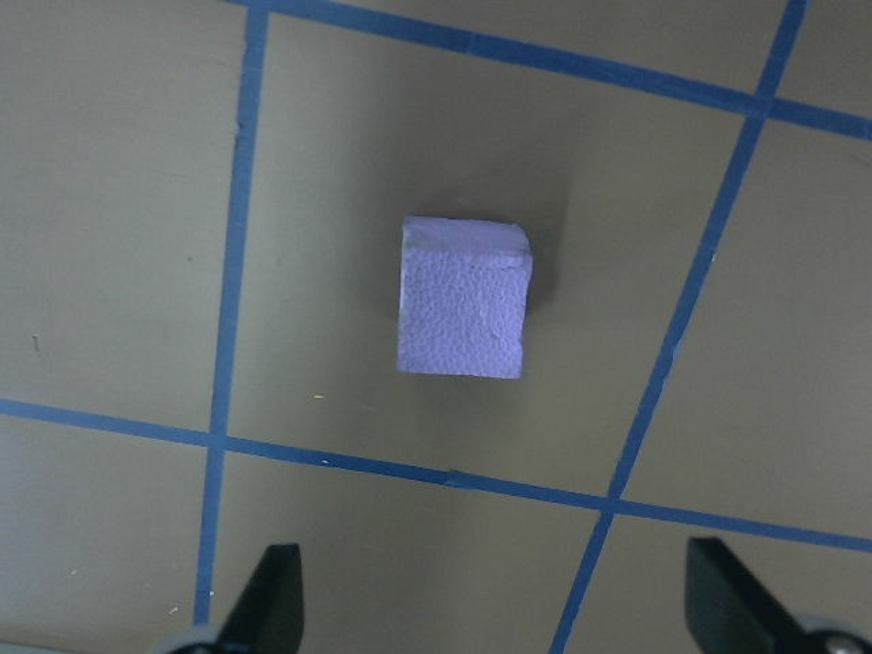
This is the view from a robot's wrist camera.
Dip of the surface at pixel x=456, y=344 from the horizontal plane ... 3°
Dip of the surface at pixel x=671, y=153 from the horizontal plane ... 0°
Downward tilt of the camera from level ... 68°
